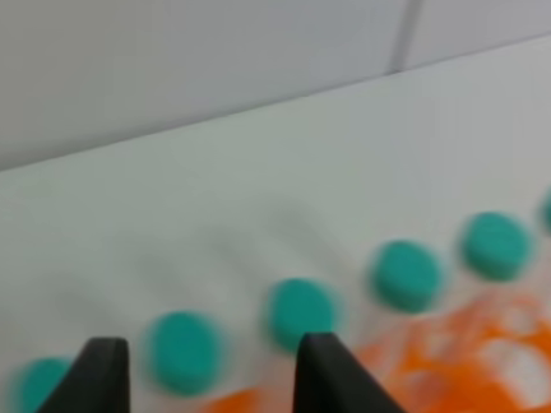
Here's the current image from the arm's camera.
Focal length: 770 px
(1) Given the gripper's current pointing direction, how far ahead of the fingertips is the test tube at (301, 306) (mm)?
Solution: 84 millimeters.
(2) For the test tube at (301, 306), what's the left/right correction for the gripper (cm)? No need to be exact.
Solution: 3 centimeters right.
